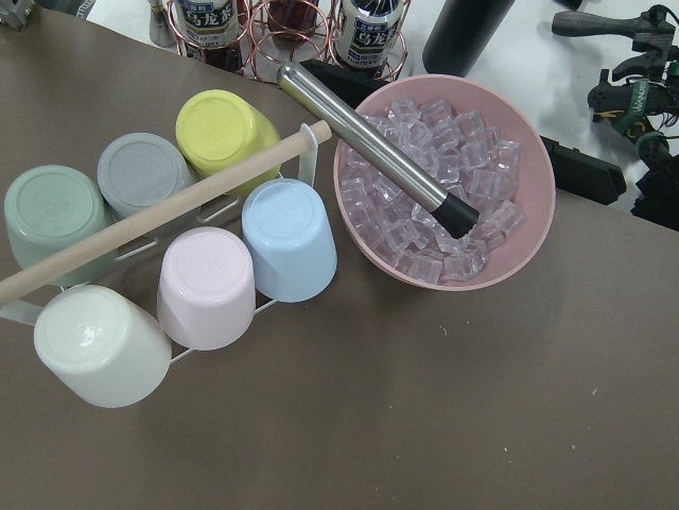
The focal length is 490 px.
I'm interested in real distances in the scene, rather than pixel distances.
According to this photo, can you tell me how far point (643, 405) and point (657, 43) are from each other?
17.94 inches

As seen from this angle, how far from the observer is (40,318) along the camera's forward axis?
29.8 centimetres

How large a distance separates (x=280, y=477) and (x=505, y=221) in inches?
12.30

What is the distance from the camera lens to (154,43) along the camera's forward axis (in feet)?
2.052

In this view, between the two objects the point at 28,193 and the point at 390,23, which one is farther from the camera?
the point at 390,23

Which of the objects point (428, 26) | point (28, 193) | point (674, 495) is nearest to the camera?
point (28, 193)

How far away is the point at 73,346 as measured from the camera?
294 millimetres

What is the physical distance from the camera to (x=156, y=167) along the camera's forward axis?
33.0cm

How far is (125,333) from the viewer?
30.4 cm

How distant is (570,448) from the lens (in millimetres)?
482

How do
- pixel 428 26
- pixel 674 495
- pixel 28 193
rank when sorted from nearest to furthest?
pixel 28 193
pixel 674 495
pixel 428 26

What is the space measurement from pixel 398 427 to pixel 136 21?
58.4cm

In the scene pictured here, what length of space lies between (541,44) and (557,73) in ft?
0.166

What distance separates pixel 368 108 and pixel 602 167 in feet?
0.840

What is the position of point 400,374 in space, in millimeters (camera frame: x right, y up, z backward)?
(58, -113, -478)

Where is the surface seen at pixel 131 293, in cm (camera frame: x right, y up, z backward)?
(-19.7, -3.4, -46.5)

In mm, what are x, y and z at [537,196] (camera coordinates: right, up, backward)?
(180, 57, -452)

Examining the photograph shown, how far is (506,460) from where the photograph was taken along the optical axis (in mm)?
472

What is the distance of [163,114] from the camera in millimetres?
506

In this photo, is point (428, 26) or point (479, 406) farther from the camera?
point (428, 26)

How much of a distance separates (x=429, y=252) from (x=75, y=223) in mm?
293

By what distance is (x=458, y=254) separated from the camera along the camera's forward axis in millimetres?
459

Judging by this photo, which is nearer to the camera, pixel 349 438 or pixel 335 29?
pixel 349 438
